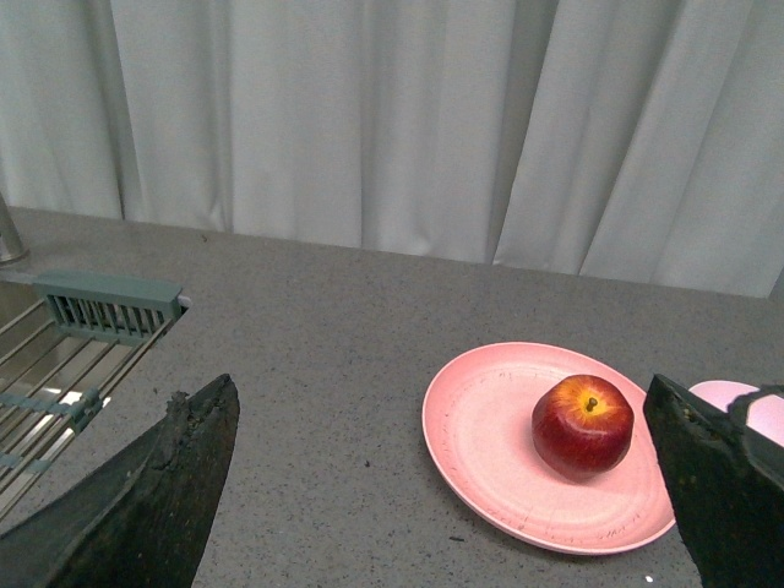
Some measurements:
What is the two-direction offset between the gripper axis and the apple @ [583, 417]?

14.1 cm to the right and 20.2 cm down

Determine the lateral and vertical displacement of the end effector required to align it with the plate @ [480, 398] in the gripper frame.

8.0 cm to the right and 26.1 cm down

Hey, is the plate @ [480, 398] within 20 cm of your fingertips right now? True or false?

False

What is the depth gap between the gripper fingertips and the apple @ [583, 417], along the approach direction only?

Roughly 20.5 cm

